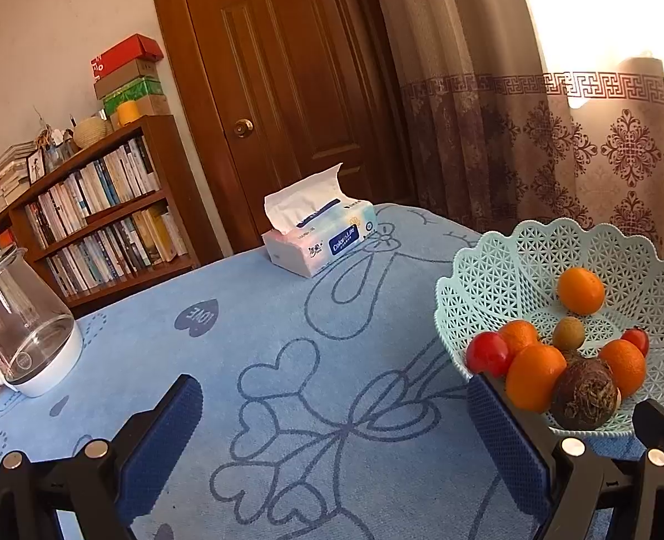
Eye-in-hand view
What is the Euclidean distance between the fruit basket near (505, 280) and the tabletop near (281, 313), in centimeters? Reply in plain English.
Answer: Looks like 22 cm.
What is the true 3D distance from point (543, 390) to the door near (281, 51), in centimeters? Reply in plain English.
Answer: Best guess: 131 cm.
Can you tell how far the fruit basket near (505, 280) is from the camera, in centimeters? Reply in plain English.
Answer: 27 cm from the camera.
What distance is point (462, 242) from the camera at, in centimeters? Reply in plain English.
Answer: The camera is 39 cm from point (462, 242).
